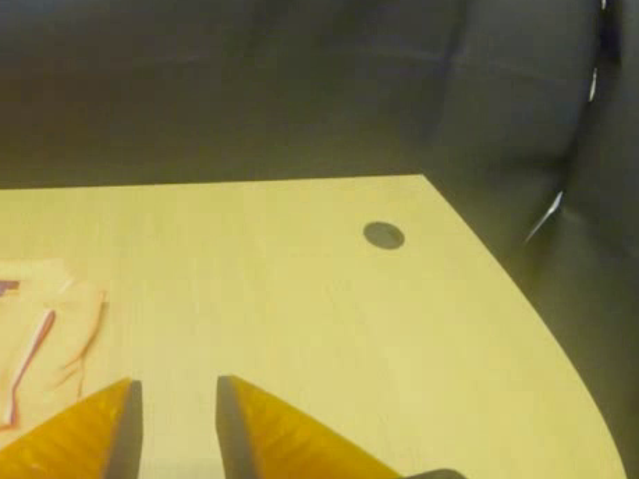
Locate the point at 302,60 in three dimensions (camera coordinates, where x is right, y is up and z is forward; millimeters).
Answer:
(-10, 249, 517)

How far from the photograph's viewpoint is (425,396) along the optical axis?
0.38 metres

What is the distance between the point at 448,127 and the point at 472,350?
375 mm

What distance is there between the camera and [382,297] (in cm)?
47.4

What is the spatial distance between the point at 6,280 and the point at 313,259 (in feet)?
1.11

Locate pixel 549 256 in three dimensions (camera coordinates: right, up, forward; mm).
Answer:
(421, -46, 730)

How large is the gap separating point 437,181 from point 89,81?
53.5cm

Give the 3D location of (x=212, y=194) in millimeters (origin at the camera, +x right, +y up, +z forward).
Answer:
(-142, 68, 577)

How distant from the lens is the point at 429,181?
686 mm

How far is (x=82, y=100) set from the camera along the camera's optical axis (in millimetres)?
460

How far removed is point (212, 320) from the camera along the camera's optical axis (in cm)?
41.0

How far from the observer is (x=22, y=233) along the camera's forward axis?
44.3 centimetres

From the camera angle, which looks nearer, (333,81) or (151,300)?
(151,300)

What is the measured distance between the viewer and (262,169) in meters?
0.61

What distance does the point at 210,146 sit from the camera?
0.56 m

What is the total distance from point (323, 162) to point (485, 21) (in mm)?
338

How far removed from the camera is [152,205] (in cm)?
53.6

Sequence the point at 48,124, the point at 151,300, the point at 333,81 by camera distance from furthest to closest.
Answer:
the point at 333,81 → the point at 48,124 → the point at 151,300

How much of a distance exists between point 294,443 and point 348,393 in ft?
0.90

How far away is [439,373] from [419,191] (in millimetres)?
340

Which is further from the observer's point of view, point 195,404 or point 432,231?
point 432,231

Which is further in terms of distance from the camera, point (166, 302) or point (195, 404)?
point (166, 302)

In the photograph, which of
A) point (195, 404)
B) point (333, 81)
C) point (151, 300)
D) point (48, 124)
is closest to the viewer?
point (195, 404)
